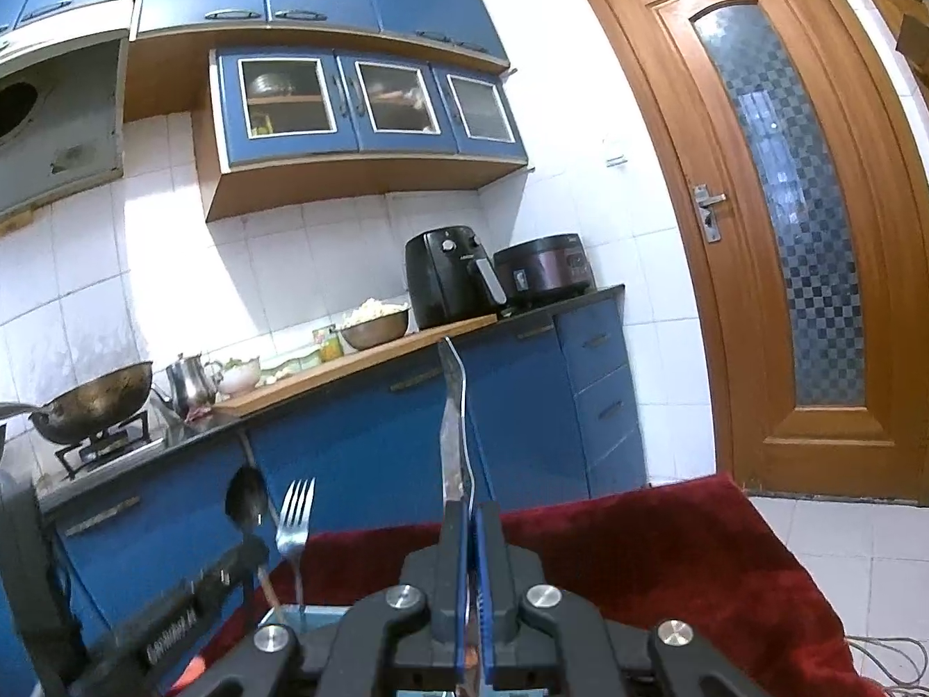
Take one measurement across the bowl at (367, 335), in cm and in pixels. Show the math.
Actual size ≈ 16.4 cm
Edge pixels: (346, 341), (408, 321)
Size in pixels = √((408 − 346)² + (341 − 321)²) = 65 px
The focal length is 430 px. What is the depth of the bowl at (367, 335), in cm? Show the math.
Distance from the camera = focal length × actual size ÷ size in pixels = 430 × 16.4 ÷ 65 = 108.5 cm
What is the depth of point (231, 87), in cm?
70.6
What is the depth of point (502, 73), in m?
1.291
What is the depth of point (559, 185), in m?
1.372
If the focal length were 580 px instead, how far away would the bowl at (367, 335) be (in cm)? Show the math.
Distance from the camera = focal length × actual size ÷ size in pixels = 580 × 16.4 ÷ 65 = 146.3 cm
